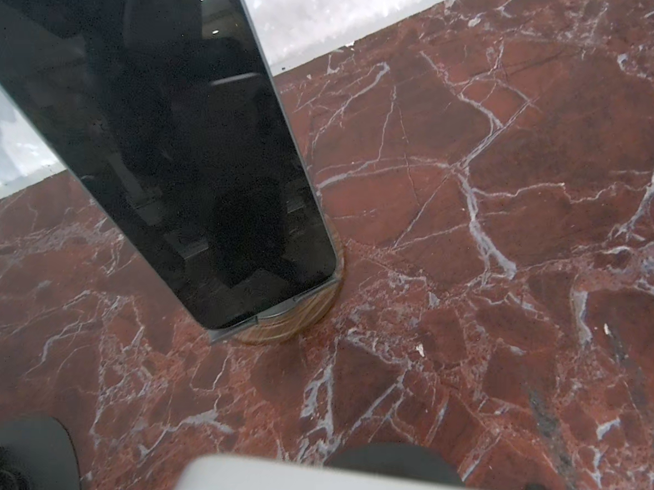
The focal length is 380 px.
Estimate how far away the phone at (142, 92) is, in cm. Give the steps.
Real size ≈ 7.2 cm
Opposite edges: (62, 159), (245, 8)
Apparent size = √((245 − 62)² + (159 − 8)²) = 237 px
Depth = focal length × real size ÷ apparent size = 380 × 7.2 ÷ 237 = 11.5 cm
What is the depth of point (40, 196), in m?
0.28
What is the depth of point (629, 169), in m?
0.24
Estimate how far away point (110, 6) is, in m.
0.10
